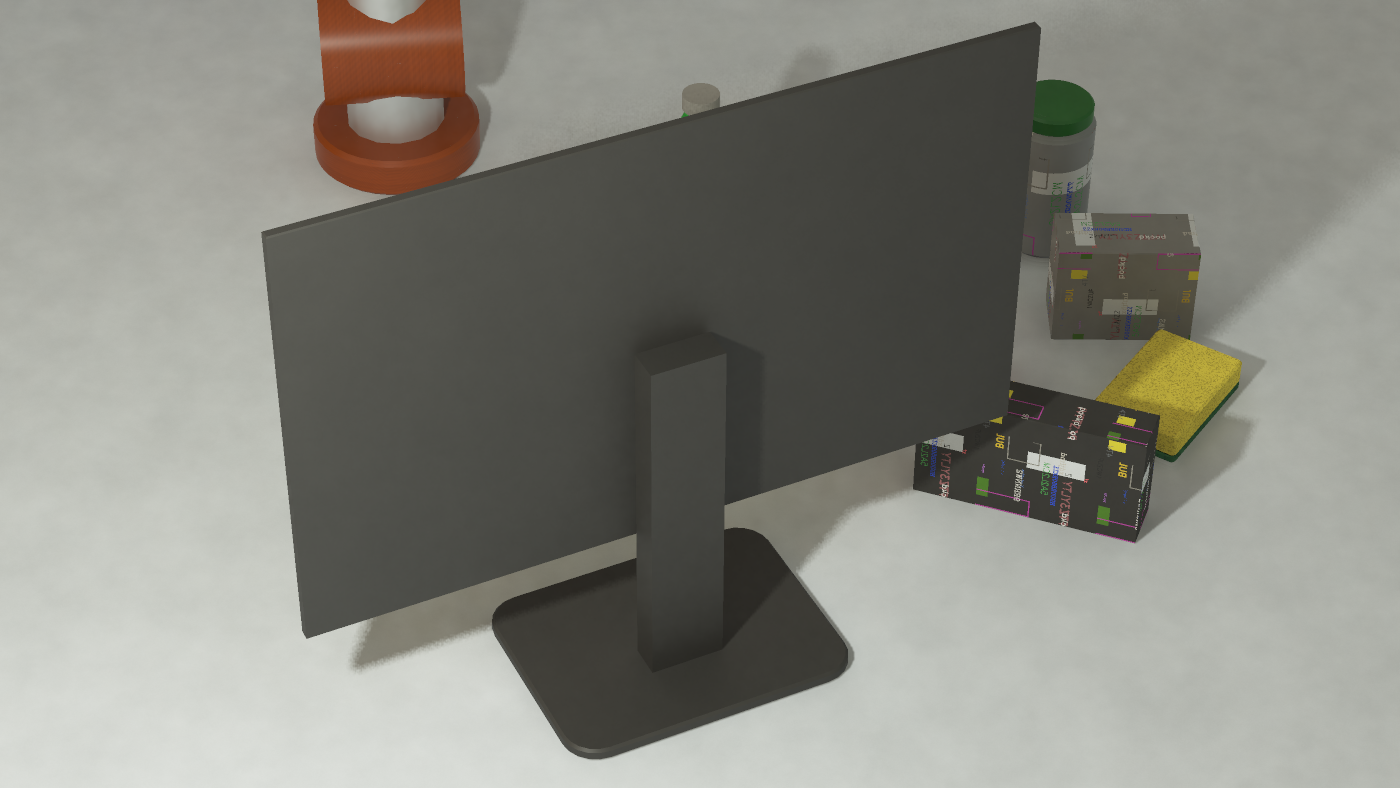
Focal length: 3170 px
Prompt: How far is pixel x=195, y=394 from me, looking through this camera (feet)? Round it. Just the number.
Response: 8

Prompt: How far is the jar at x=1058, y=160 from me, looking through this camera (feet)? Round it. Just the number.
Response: 8

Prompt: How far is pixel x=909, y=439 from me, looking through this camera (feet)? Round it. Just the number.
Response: 7

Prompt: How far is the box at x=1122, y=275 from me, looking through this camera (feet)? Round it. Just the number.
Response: 8

